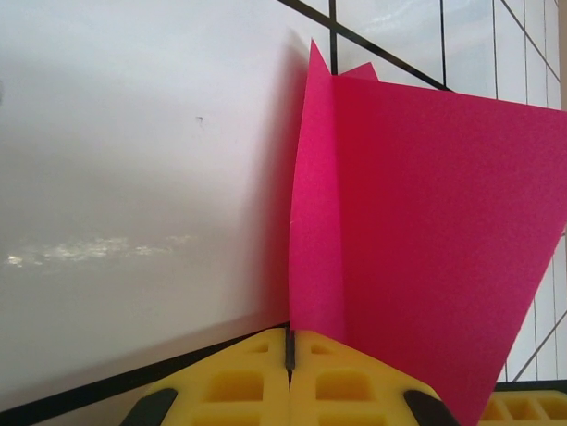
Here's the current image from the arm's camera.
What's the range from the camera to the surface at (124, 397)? The surface at (124, 397) lies at roughly 2.9 in from the camera.
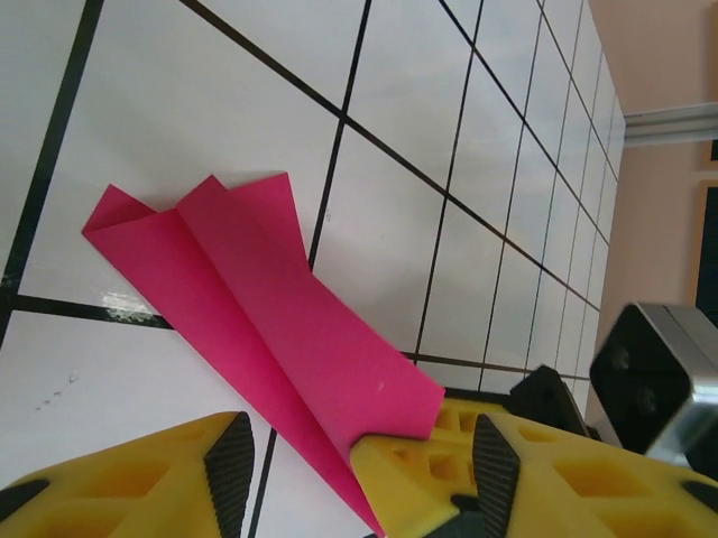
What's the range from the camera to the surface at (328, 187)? The surface at (328, 187) lies at roughly 7.6 in from the camera.
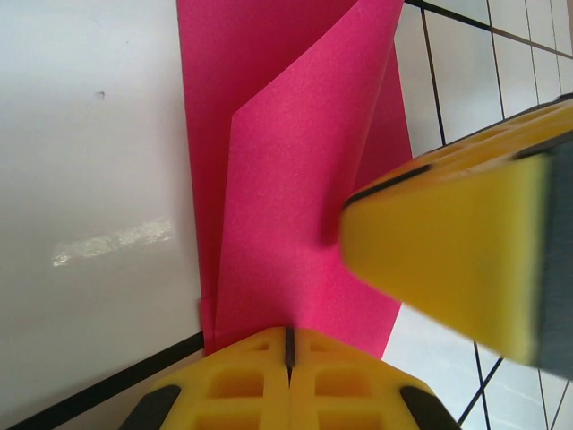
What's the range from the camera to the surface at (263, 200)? The surface at (263, 200) lies at roughly 3.4 in from the camera.
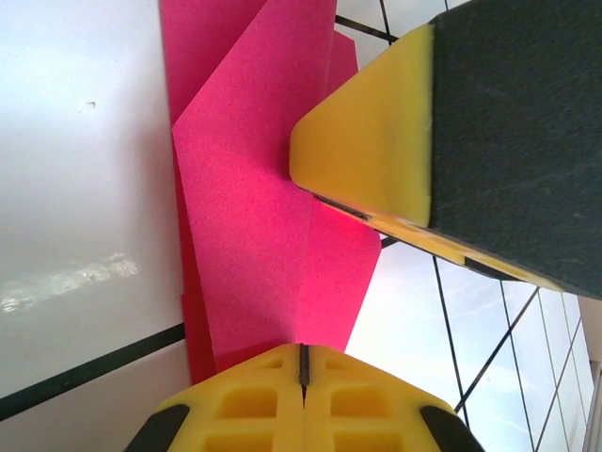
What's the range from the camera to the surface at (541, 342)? The surface at (541, 342) lies at roughly 13.3 in from the camera.
